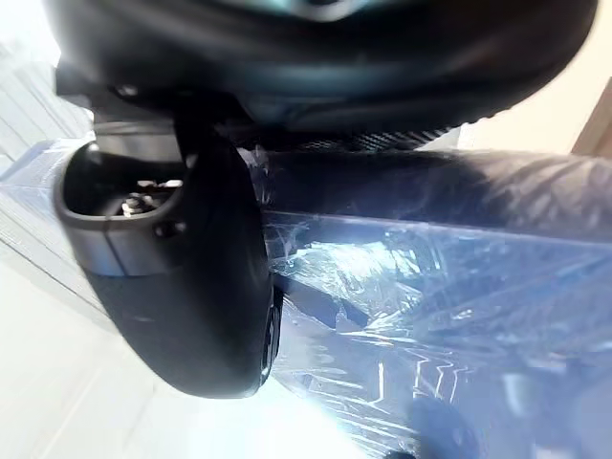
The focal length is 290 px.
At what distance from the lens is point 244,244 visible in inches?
2.73

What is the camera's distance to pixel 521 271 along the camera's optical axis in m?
0.07

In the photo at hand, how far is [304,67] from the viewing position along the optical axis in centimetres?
4.6

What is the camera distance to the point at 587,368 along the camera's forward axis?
0.287 feet

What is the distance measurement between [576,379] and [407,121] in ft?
0.34

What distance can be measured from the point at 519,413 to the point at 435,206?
0.12 metres

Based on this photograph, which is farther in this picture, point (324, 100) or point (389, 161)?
point (389, 161)

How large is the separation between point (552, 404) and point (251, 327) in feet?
0.40

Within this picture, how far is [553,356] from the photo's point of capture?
0.291ft

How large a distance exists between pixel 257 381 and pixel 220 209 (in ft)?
0.18

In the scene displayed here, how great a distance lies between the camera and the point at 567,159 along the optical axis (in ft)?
0.23

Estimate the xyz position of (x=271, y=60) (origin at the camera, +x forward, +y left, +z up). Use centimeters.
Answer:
(4.5, 0.6, 2.7)

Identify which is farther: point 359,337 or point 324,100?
point 359,337

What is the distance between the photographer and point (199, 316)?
0.06 metres

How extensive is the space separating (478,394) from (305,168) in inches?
4.74

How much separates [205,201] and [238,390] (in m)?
0.06

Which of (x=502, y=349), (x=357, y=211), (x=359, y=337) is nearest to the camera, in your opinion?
(x=357, y=211)

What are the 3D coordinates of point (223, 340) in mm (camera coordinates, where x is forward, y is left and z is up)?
(70, 22, -26)

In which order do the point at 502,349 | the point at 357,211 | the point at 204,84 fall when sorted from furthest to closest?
the point at 502,349
the point at 357,211
the point at 204,84

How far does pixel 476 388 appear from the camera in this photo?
12.0cm

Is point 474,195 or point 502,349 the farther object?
point 502,349

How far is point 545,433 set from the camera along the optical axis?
0.430 feet

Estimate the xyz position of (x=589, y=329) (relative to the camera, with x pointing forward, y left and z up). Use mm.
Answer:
(76, -74, -26)
